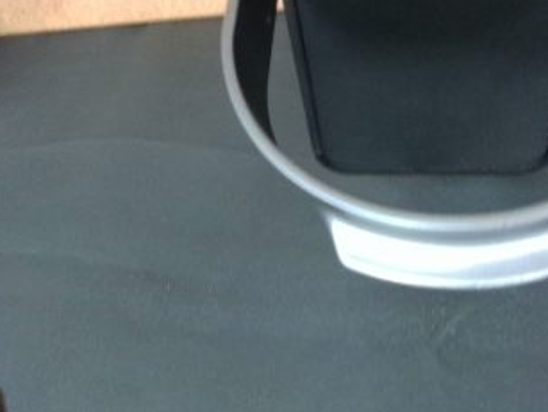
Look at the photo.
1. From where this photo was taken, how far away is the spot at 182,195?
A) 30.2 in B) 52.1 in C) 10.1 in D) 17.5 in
D)
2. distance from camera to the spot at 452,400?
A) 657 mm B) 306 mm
B)
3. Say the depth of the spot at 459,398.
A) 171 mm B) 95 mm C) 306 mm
C)
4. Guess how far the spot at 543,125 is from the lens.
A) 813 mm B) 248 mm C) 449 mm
B)
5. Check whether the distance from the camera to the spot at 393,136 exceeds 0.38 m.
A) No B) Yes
A)
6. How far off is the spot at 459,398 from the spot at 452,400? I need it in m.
0.004 m.
